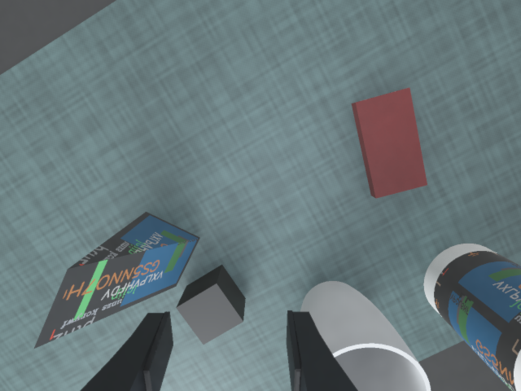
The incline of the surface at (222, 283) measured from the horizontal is 90 degrees.
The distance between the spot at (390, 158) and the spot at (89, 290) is 186 mm.
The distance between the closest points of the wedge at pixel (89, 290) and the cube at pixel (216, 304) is 6 mm.
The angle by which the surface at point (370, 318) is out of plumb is 2 degrees.
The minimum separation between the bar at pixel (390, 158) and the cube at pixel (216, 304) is 113 mm.
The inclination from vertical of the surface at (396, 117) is 90 degrees.
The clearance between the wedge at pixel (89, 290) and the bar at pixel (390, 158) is 121 mm.
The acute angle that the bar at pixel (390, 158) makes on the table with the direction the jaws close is 75 degrees.
